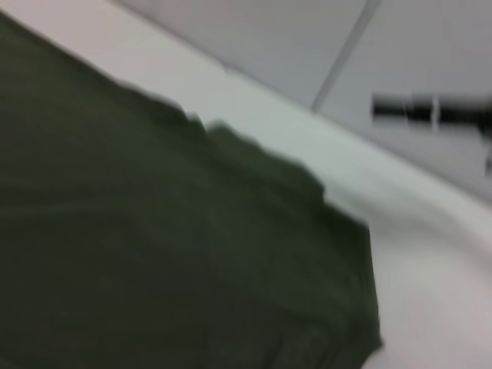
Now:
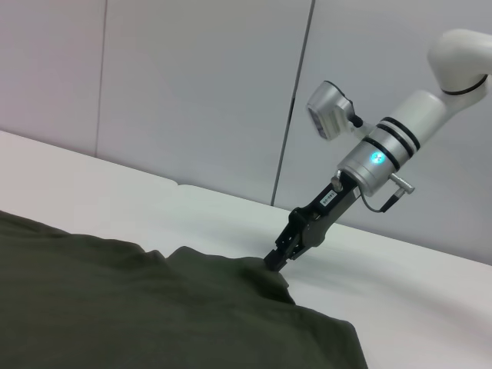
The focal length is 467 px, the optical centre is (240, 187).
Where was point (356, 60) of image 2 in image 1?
out of view
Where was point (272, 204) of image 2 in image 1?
[314, 110]
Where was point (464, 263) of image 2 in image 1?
[485, 211]
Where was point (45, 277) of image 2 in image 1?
[90, 111]
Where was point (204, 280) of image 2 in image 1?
[237, 156]
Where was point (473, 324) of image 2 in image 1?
[481, 262]
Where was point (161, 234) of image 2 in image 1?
[201, 107]
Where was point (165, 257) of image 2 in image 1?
[205, 127]
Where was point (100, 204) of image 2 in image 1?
[147, 65]
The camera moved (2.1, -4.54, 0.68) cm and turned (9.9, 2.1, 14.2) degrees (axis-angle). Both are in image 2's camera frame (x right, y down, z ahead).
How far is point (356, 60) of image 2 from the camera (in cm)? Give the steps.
Match in image 1: out of view, so can't triangulate
Estimated depth ≈ 74.2 cm
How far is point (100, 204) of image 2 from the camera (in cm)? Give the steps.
Match in image 1: (147, 65)
Lens distortion: small
Without the rotation = (147, 65) rotated by (-9.9, -2.1, -14.2) degrees = (115, 175)
Parallax in y = 175 − 204 = -29 px
Pixels from centre = 175 − 187 = -12 px
Depth = (focal length × move down − pixels from centre × move ahead) ÷ parallax = (467 × (-4.54) − (-12) × 0.68) ÷ (-29) = (-2120.18 − (-8.16)) ÷ (-29) = -2112.02 ÷ (-29) = 72.8 cm
